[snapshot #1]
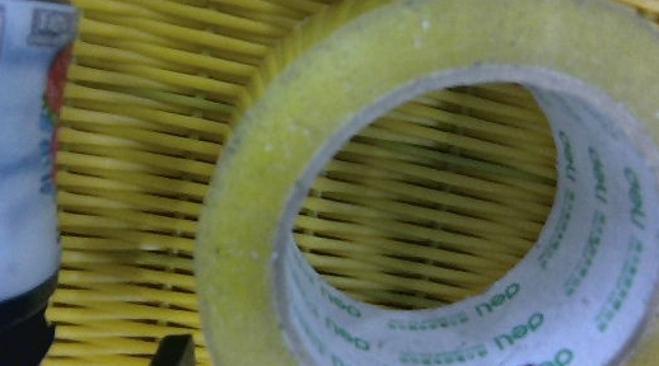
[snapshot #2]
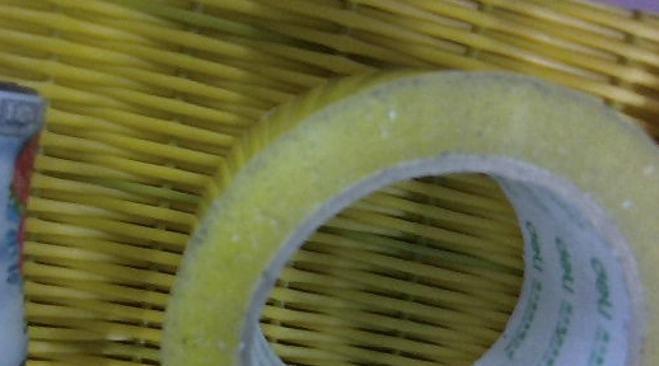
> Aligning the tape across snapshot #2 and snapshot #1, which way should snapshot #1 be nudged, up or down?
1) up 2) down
2) down
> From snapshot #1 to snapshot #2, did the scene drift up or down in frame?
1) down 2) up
1) down
